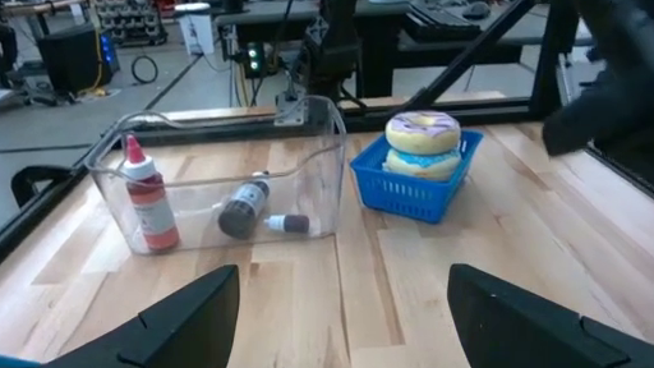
**How much is the width of the red bottle? [inches]**
1.4 inches

**What's the grasp width for the frosted donut seen at x=423, y=133? [inches]**
3.0 inches

**Length of the red bottle? [inches]**
4.7 inches

